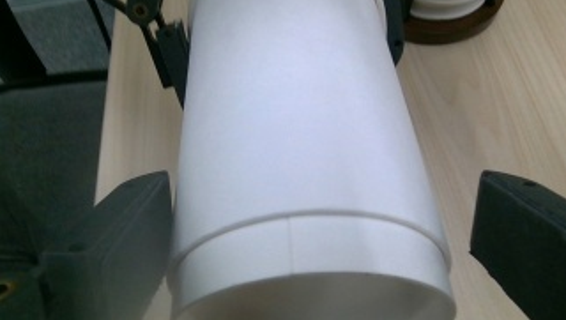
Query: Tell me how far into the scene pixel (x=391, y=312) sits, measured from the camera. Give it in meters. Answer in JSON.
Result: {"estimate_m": 0.105}
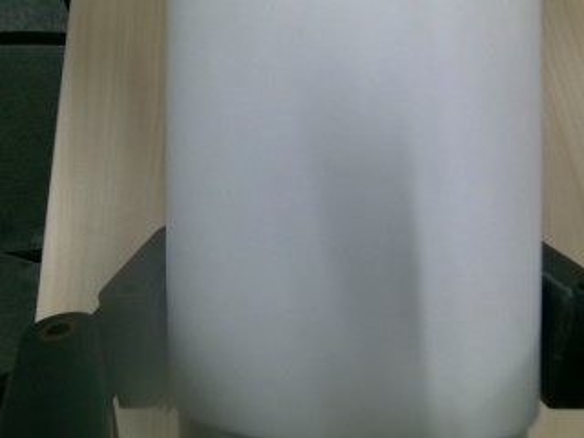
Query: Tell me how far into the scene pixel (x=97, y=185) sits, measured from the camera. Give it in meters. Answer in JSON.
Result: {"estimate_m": 0.216}
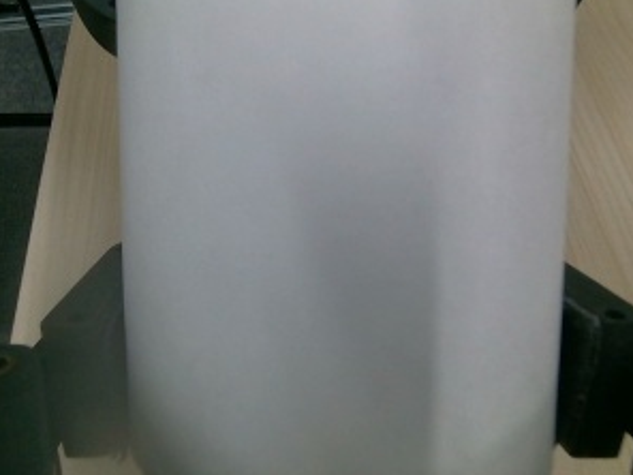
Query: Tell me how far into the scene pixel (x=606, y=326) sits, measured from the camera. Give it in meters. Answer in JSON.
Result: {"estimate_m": 0.075}
